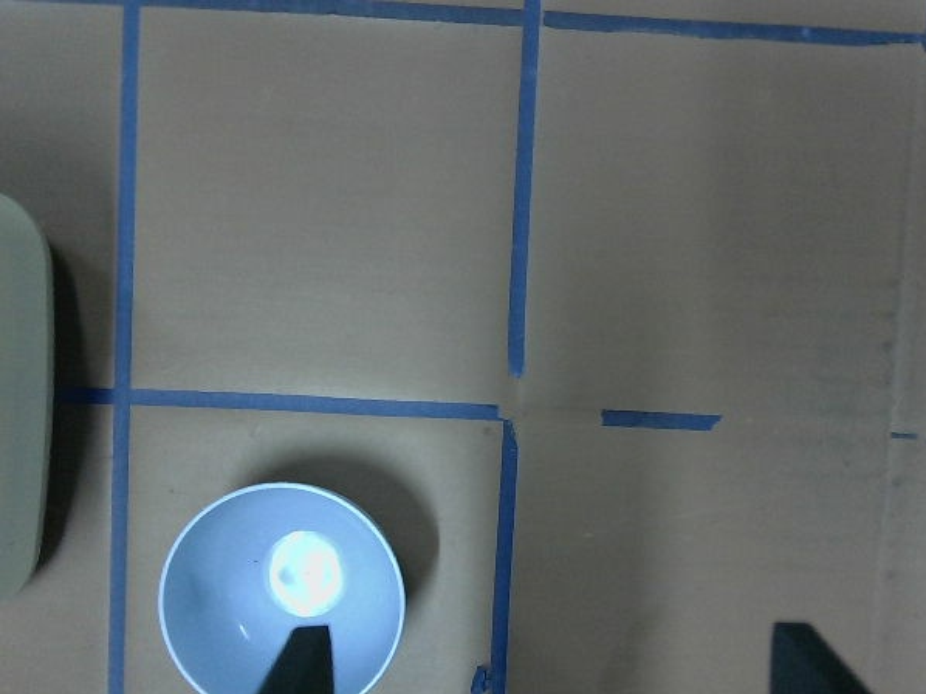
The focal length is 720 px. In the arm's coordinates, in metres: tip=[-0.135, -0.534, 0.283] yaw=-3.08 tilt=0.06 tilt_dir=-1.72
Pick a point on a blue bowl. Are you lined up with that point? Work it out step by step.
Blue bowl: pixel (276, 558)
Spot straight below the gripper: (514, 443)
Error right in the image: about -0.150 m
Error up in the image: about -0.070 m
Image right, in the arm's axes = (cos(yaw), sin(yaw)) = (cos(-3.08), sin(-3.08)) = (-0.998, -0.062)
Image up, in the arm's axes = (-sin(yaw), cos(yaw)) = (0.062, -0.998)
Move = error right * image right + error up * image up = -0.150 * (-0.998, -0.062) + (-0.070) * (0.062, -0.998) = (0.145, 0.079) m
New position = tip + move = (-0.135, -0.534) + (0.145, 0.079) = (0.010, -0.455) m
Length of the move = sqrt(0.145^2 + 0.079^2) = 0.165 m
Lined up (within 0.02 m)? 0.165 >= 0.02, so no
